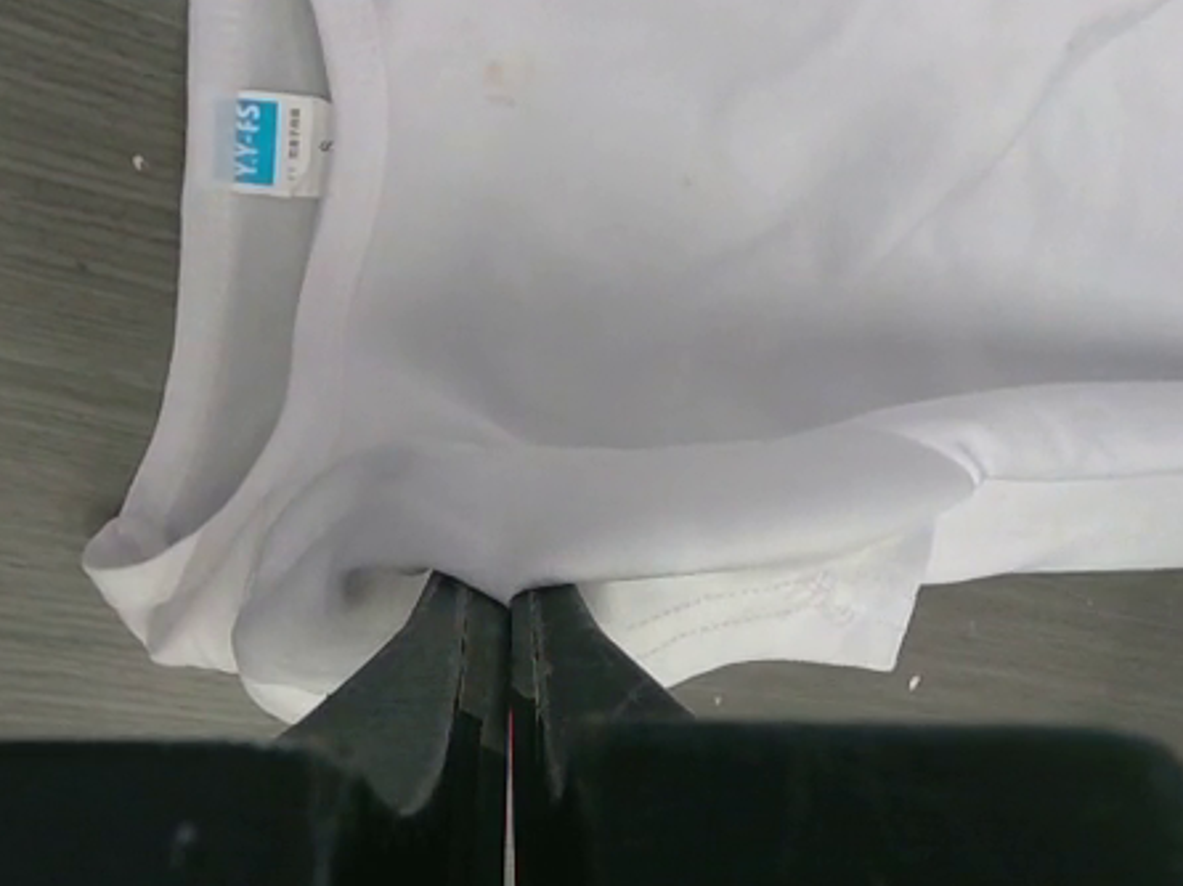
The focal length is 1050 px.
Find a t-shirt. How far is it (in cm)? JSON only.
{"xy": [839, 213], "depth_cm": 31.6}
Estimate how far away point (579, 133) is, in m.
0.285
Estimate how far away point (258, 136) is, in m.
0.258
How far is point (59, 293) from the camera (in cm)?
25.5
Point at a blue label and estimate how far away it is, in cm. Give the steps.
Location: (255, 115)
Opposite edges: (255, 99), (255, 184)
Size in the image = 184 − 99 = 85 px
Real size ≈ 2.1 cm
Distance from the camera = focal length × real size / size in the image = 1050 × 2.1 / 85 = 25.9 cm
